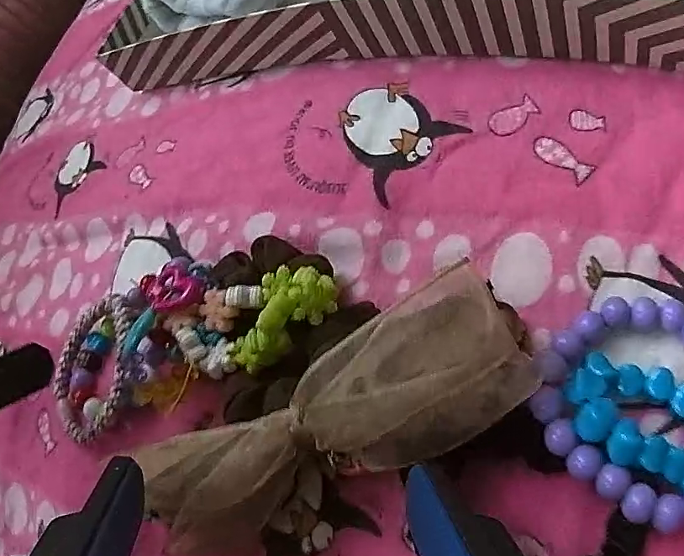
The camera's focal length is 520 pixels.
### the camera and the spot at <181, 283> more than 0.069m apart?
Yep.

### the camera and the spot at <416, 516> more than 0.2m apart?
Nope.

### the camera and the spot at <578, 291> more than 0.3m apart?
Nope.

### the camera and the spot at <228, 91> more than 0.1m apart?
Yep.

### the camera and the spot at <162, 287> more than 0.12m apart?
Yep.

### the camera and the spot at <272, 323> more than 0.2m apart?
Nope.

